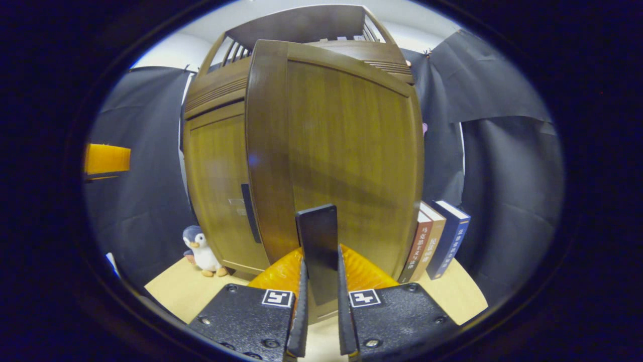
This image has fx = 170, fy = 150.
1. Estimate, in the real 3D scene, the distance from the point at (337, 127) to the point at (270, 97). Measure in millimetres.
56 millimetres
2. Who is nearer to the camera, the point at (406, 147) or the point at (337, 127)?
the point at (337, 127)
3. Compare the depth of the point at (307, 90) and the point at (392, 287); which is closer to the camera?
the point at (392, 287)
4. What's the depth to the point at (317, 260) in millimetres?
100 millimetres
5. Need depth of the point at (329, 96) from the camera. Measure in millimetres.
105 millimetres
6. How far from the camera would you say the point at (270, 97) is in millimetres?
81 millimetres
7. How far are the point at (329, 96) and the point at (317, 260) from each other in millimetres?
135 millimetres
